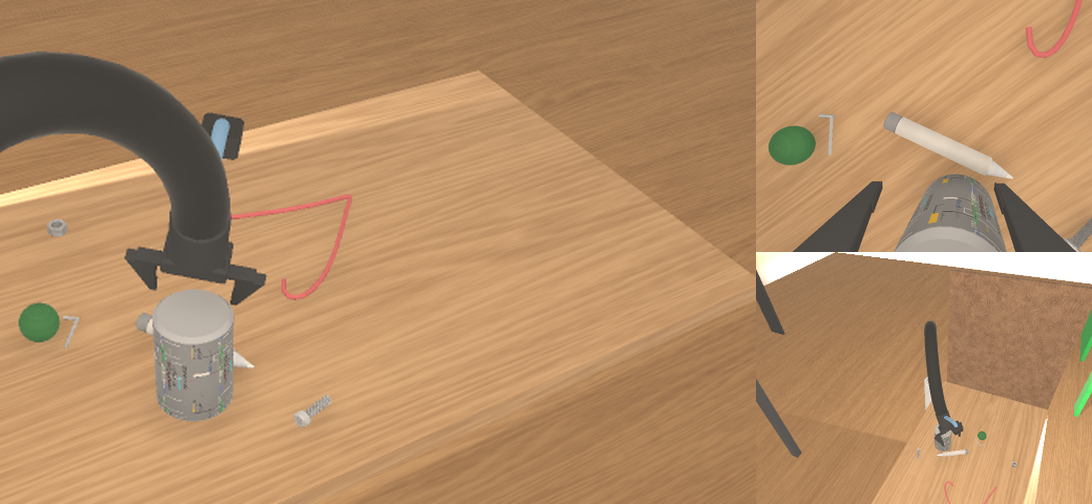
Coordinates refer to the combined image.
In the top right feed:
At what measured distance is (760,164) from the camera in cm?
27.2

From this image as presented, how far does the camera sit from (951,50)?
220mm

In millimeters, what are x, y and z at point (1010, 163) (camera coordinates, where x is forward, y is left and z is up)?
(215, -88, -37)

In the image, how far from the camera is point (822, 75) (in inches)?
9.84

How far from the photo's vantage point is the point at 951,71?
22.1 cm

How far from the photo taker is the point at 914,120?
0.762 feet

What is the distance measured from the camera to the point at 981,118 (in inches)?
8.59

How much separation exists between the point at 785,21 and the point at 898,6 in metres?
0.133

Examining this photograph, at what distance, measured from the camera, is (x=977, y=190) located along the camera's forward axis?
0.629 feet

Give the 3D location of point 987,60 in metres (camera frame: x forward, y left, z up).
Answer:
(0.213, -0.065, 0.066)

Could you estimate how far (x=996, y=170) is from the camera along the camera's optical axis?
0.204 meters
